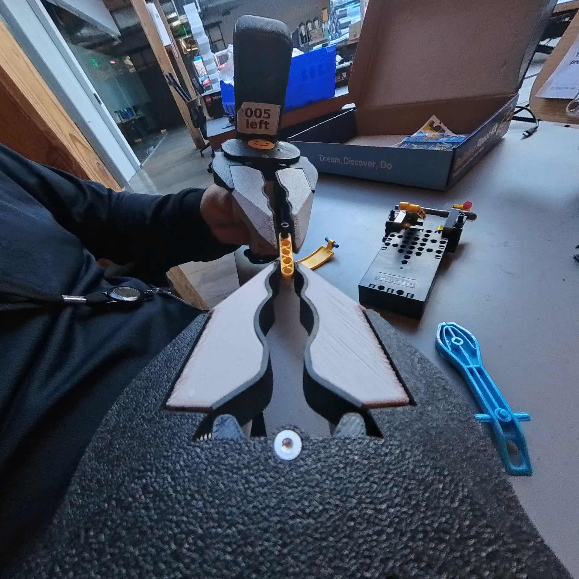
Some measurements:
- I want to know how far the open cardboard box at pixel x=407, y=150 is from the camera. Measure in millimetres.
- Its depth is about 347 mm.
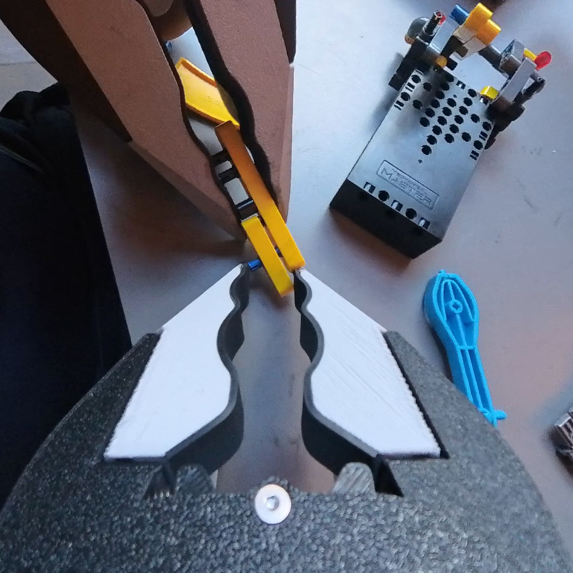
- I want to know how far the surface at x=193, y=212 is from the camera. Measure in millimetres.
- Its depth is about 161 mm.
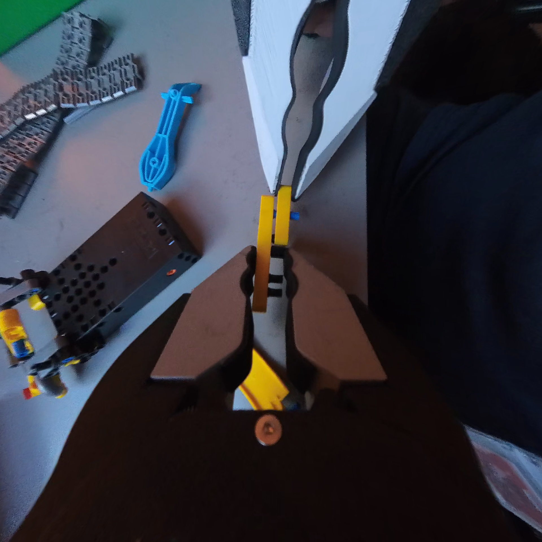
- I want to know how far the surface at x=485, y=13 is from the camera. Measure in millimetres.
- Its depth is about 380 mm.
